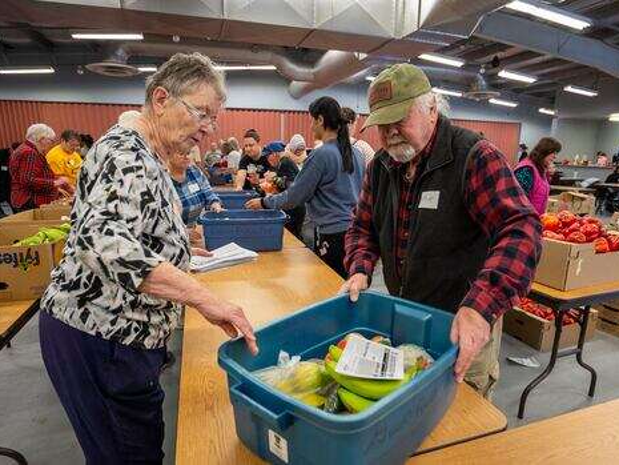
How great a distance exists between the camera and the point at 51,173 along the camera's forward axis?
4.75 meters

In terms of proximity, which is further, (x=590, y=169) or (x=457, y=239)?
(x=590, y=169)

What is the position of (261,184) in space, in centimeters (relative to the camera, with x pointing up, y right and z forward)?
(52, -51, 435)

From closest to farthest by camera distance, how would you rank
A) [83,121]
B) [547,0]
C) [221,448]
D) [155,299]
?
1. [221,448]
2. [155,299]
3. [547,0]
4. [83,121]

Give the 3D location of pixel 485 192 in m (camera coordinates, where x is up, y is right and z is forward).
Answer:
(0.11, 0.49, 1.11)

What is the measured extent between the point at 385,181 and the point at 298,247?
1418mm

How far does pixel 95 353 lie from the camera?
1.07 meters

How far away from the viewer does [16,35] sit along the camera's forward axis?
26.8 ft

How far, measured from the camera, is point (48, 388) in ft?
8.78

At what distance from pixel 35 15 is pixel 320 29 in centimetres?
341

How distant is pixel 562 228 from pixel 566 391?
1130 mm

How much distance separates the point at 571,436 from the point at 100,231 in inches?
45.9

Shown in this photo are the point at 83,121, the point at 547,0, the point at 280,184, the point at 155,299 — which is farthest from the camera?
the point at 83,121

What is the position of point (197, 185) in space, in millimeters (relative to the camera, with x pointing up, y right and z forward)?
(325, -775, 2824)

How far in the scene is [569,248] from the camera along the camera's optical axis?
2.12m

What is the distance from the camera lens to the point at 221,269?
222cm

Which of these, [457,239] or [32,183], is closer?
[457,239]

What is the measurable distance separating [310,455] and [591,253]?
2.23m

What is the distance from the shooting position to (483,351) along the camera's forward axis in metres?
1.30

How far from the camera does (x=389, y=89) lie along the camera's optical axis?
114 centimetres

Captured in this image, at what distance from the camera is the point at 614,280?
7.80 feet

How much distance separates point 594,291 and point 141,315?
235 cm

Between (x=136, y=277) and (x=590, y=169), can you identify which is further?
(x=590, y=169)
